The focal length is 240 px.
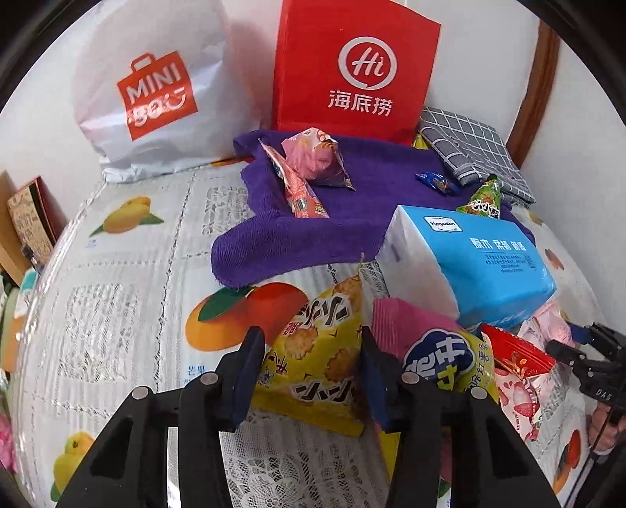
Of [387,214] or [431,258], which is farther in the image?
[387,214]

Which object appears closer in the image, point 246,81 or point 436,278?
point 436,278

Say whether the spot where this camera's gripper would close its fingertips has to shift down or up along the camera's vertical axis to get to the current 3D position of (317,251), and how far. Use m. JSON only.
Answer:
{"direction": "up", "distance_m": 0.049}

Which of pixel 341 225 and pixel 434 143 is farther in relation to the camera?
pixel 434 143

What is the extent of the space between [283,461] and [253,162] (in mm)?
238

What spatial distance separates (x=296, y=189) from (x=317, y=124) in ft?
0.53

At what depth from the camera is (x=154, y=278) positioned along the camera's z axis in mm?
152

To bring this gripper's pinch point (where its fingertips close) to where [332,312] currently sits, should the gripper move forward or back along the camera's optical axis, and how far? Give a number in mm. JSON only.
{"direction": "back", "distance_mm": 37}

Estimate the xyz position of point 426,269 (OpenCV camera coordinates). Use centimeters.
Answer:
(6.6, -0.1, 12.4)

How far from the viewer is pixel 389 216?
229mm

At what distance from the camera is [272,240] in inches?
5.93

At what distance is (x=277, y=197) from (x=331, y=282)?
8.2 centimetres

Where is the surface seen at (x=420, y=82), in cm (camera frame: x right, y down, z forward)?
(16.7, -28.3, 24.8)

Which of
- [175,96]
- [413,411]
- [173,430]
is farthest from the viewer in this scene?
[175,96]

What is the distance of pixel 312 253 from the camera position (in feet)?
0.55

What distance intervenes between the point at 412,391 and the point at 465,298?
0.06m

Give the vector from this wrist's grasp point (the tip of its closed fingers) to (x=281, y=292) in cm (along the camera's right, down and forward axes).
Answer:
(-1.8, -2.0, 3.0)

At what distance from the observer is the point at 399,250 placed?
6.00 inches

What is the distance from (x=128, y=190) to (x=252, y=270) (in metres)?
0.22

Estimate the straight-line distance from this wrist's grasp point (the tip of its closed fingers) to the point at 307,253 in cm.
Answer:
5.9

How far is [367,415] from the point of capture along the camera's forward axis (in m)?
0.11

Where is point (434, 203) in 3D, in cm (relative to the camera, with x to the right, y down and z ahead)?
(16.0, -8.7, 27.0)

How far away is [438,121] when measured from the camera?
36.9 centimetres

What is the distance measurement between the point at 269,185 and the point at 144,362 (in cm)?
16.1

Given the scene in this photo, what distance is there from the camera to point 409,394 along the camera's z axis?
0.07 meters

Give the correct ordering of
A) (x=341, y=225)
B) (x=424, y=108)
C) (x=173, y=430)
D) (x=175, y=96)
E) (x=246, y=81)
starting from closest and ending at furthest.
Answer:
1. (x=173, y=430)
2. (x=341, y=225)
3. (x=175, y=96)
4. (x=246, y=81)
5. (x=424, y=108)

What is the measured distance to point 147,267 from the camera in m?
0.16
